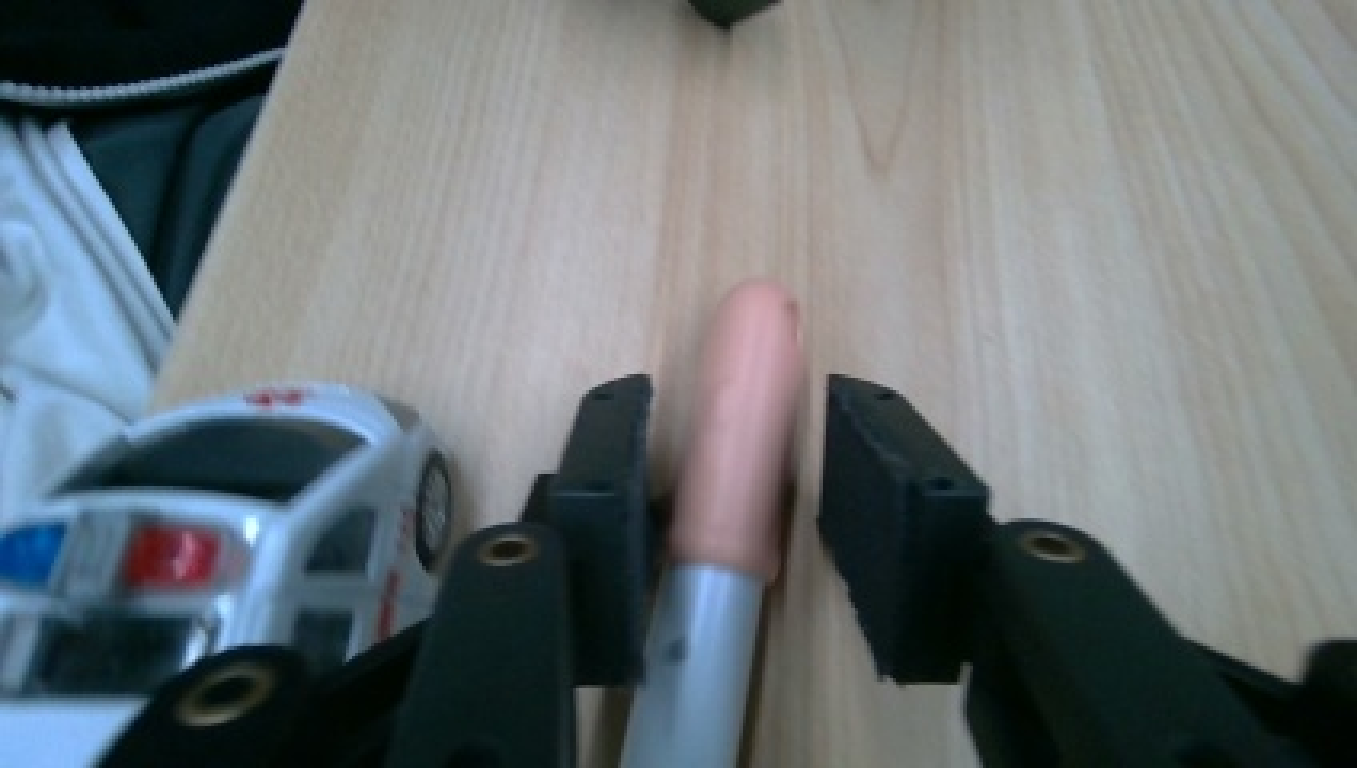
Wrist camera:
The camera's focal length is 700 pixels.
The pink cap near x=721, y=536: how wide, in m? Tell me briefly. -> The pink cap near x=721, y=536 measures 0.013 meters across.
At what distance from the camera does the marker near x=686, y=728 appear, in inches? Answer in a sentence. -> The distance from the camera to the marker near x=686, y=728 is 3.0 inches.
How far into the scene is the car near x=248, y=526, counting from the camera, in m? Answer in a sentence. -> The car near x=248, y=526 has a depth from the camera of 0.069 meters.
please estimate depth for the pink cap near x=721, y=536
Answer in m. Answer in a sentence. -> The pink cap near x=721, y=536 has a depth from the camera of 0.085 meters.
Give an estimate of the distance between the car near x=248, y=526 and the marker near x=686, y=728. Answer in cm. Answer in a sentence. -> The segment joining the car near x=248, y=526 and the marker near x=686, y=728 has a length of 5.0 centimeters.
